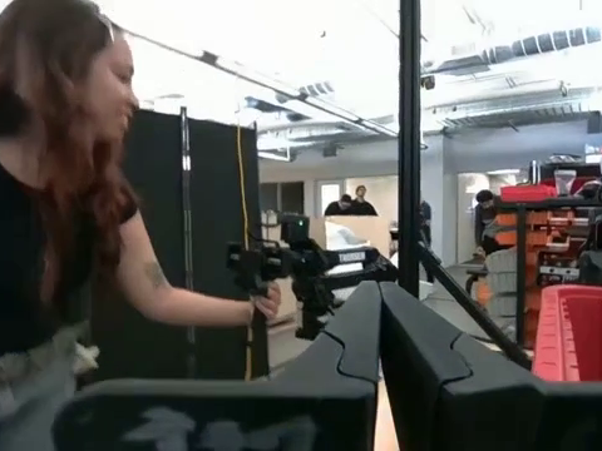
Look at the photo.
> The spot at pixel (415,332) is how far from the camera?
0.07 metres.
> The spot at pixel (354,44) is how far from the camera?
3.86 metres.
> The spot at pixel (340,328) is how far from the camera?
0.08 metres.
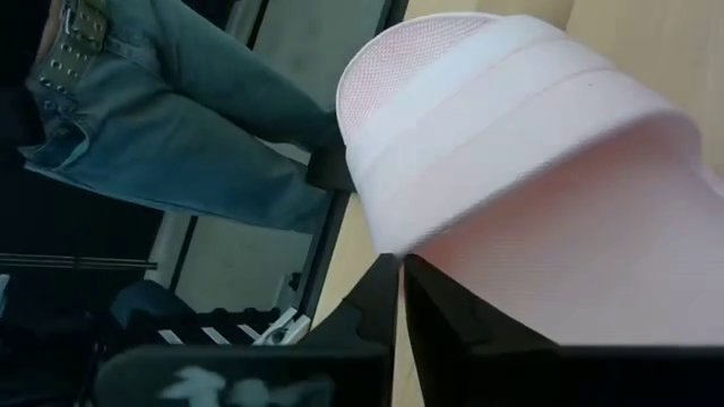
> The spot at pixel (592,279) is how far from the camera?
0.13 metres.
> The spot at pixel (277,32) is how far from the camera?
1.69 metres.
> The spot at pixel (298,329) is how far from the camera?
0.21 metres.
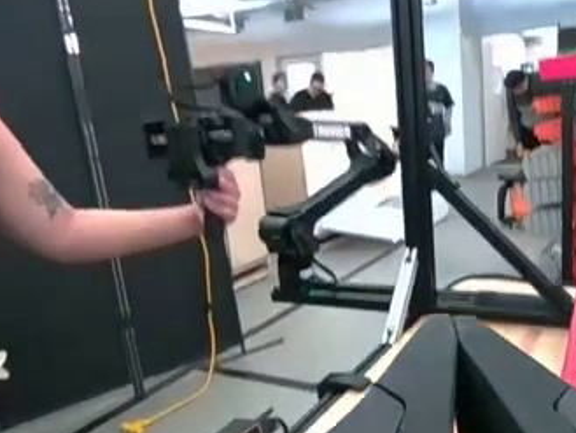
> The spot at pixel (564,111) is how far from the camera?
2.35 metres.
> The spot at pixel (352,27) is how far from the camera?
4.79 metres.
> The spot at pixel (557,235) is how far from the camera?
2.70 metres.
